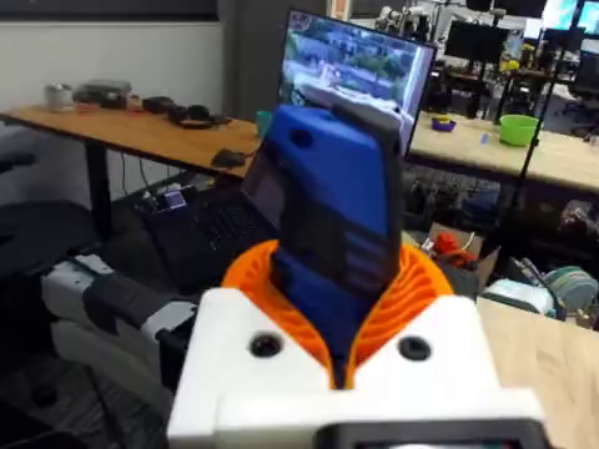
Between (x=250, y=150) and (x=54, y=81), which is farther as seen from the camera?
(x=54, y=81)

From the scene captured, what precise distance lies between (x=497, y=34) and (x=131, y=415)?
447.1cm

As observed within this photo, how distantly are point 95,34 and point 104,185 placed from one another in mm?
777

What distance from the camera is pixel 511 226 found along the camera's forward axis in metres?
2.316

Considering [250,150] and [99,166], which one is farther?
[99,166]

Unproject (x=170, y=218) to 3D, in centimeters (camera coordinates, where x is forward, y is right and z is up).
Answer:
(108.8, -30.1, 1.3)

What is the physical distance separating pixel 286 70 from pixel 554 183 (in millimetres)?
1286

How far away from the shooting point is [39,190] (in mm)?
2363

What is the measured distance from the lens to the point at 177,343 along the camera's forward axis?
17.25 inches

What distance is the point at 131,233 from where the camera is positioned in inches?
104.51

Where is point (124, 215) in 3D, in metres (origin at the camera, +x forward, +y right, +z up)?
(2.837, -1.061, 0.058)

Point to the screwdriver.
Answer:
(332, 187)

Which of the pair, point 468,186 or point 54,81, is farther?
point 468,186

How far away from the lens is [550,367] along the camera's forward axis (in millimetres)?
743

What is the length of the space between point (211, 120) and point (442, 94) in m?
1.746

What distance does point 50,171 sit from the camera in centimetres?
238.2

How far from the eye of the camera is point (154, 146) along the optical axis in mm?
1763

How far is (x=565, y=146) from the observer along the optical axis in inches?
98.07
